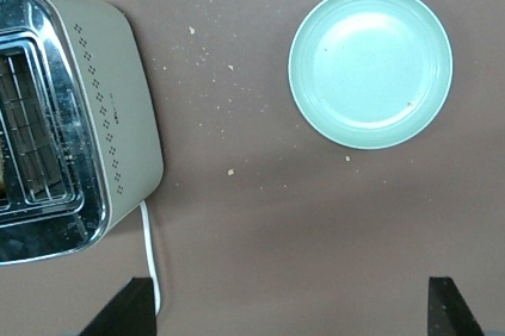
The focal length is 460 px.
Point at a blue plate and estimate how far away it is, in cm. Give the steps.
Position in the image: (370, 54)
Edge pixels: (288, 66), (451, 66)
Span in pixels = 451 - 288 = 163 px
Real span ≈ 19.9 cm
Depth = focal length * real span / span in pixels = 460 * 19.9 / 163 = 56.2 cm
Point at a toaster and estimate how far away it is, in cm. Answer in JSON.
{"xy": [51, 60], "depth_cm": 39.5}
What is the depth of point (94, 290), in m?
0.617
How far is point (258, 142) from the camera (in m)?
0.591
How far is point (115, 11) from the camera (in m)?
0.534
